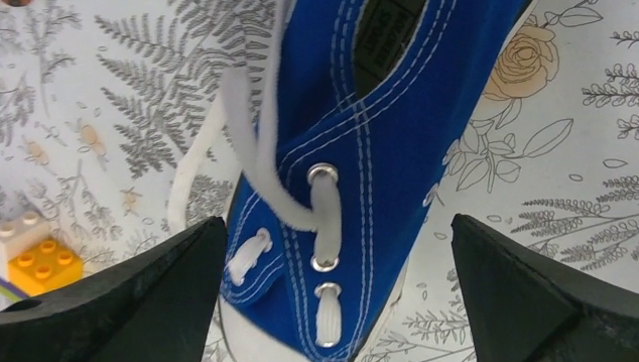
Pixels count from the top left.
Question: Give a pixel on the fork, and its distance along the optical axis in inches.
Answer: No fork in view

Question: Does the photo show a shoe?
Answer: Yes

